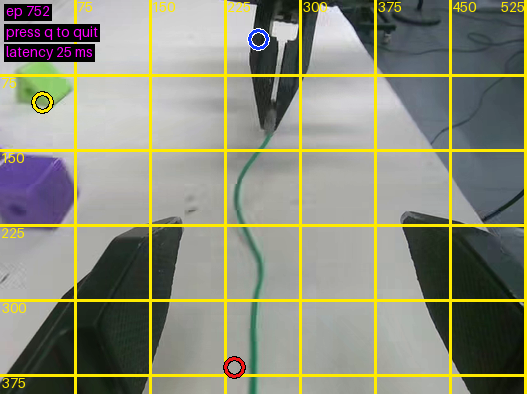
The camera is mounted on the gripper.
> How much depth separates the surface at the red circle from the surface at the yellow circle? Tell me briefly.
Roughly 14.4cm farther from the camera.
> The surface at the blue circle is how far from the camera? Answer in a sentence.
It's 19.2cm away.
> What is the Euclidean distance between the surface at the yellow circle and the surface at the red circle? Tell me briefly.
Roughly 26.8cm.
